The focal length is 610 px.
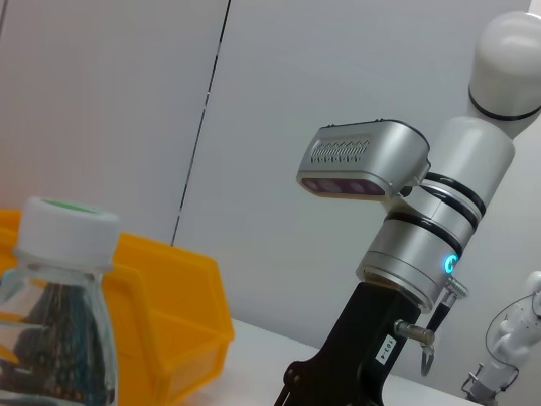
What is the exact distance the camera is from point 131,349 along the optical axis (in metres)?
0.414

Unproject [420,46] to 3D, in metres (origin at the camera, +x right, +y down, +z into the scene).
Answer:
(0.201, -0.209, 0.838)

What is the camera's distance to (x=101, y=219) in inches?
7.78

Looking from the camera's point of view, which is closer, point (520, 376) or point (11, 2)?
point (11, 2)

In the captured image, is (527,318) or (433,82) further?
(527,318)

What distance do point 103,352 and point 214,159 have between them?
70.8cm

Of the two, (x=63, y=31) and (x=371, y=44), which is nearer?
(x=63, y=31)

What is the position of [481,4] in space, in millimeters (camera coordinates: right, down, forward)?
(275, -260, 823)

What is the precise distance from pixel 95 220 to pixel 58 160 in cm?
46.5

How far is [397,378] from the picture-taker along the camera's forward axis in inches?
30.01

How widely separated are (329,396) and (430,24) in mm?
590

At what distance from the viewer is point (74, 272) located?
7.82 inches

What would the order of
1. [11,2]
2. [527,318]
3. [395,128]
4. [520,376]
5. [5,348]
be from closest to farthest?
[5,348] → [395,128] → [11,2] → [527,318] → [520,376]

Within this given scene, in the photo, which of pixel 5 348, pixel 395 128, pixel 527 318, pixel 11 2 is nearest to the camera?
pixel 5 348

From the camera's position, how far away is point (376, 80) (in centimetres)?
85.0

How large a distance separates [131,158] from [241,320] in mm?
294

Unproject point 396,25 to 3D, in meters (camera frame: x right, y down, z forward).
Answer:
(0.170, -0.240, 0.845)

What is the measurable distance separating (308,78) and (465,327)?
70.74 inches

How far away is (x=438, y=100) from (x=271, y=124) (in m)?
0.230

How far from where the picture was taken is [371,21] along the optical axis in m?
0.853

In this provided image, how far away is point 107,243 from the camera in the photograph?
7.98 inches

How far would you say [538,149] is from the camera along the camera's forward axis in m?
2.347

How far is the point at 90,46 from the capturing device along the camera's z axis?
2.082ft
